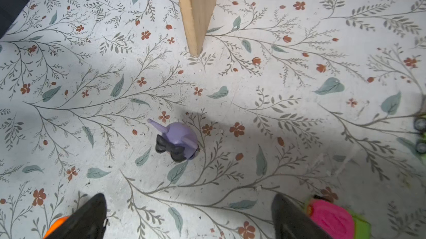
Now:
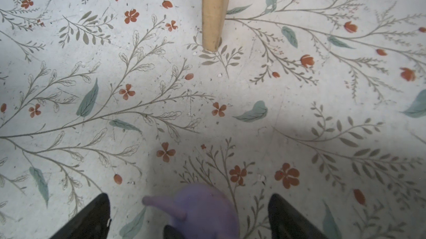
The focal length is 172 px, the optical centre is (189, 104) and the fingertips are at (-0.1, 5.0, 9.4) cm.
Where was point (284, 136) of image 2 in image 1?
[237, 106]
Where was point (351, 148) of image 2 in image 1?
[278, 113]
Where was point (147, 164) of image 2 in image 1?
[152, 123]
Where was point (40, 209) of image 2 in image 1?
[89, 149]
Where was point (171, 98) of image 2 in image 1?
[169, 85]
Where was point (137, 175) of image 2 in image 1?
[146, 129]
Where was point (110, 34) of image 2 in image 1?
[132, 46]
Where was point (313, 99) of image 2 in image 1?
[257, 84]
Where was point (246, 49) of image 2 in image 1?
[218, 54]
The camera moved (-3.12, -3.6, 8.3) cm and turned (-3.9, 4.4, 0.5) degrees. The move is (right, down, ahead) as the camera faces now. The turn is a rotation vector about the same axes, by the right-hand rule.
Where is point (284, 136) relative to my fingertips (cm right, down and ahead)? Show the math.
Match in image 1: (237, 106)
Lens distortion: small
With the camera's turn undone = (237, 106) rotated by (3.9, -4.4, -0.5) degrees = (223, 94)
Parallax in x = 223 − 284 = -61 px
Pixels from centre = 223 − 189 = 34 px
Depth = (focal length × move right − pixels from centre × move ahead) / parallax = (172 × (-3.12) − 34 × 8.3) / (-61) = (-536.64 − 282.2) / (-61) = -818.84 / (-61) = 13.4 cm
Right of the camera ≈ 7.5 cm
Down from the camera ≈ 2.3 cm
From the fingertips = (right, down, depth) − fingertips = (7.5, 2.3, 13.4) − (-0.1, 5.0, 9.4) = (7.6, -2.7, 4.0) cm
Would the fingertips close on that exact spot? no
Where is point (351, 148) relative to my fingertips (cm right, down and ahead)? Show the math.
Match in image 1: (278, 113)
Lens distortion: small
With the camera's turn undone = (278, 113) rotated by (3.9, -4.4, -0.5) degrees = (262, 100)
Parallax in x = 262 − 351 = -89 px
Pixels from centre = 262 − 189 = 73 px
Depth = (focal length × move right − pixels from centre × move ahead) / parallax = (172 × (-3.12) − 73 × 8.3) / (-89) = (-536.64 − 605.9) / (-89) = -1142.54 / (-89) = 12.8 cm
Right of the camera ≈ 12.1 cm
Down from the camera ≈ 3.0 cm
From the fingertips = (right, down, depth) − fingertips = (12.1, 3.0, 12.8) − (-0.1, 5.0, 9.4) = (12.2, -2.0, 3.4) cm
Would the fingertips close on that exact spot? no
